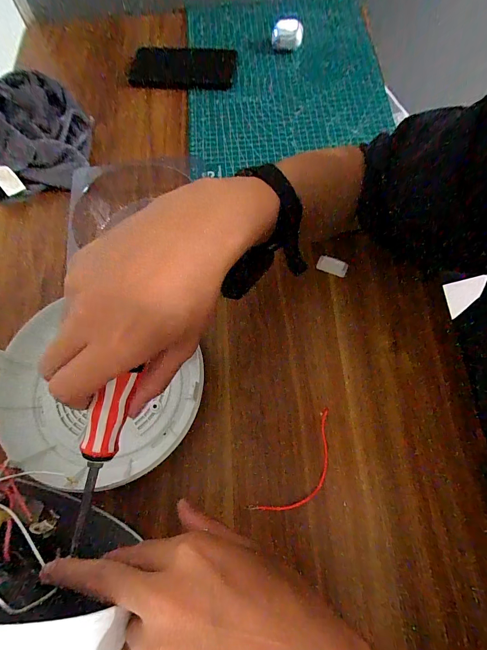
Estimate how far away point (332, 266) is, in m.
0.365
